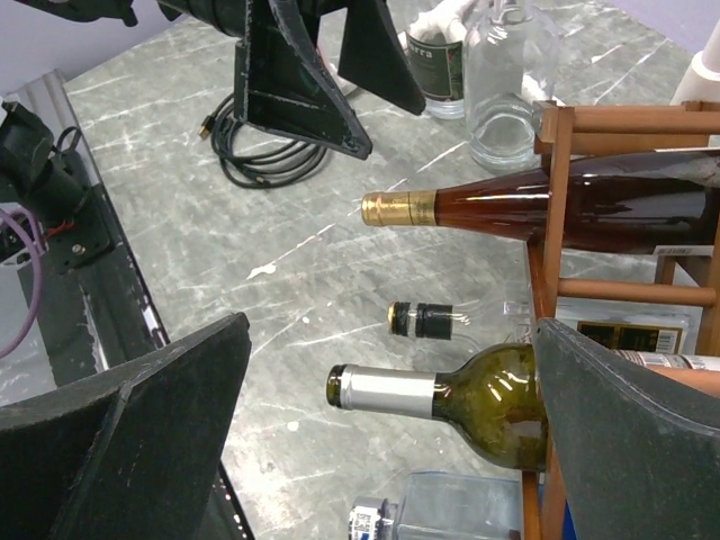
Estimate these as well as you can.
Which lateral direction in the image, right or left, should the wine rack at (592, 129) be shifted to align with the gripper?
1. left 2. right
1

moving the gripper 2.5 inches forward: do the fingertips end up short of the green bottle at (479, 398)?
1. No 2. Yes
1

is the wine rack at (592, 129) left or right of the green bottle at (479, 398) in this picture?
1. left 2. right
2

Which direction on screen, down or up, brings the wine rack at (592, 129) to the green bottle at (479, 398)?
1. down 2. up
1

Moving forward 4.4 inches, would the gripper's fingertips stop short of the wine rack at (592, 129)?
1. No 2. Yes
2

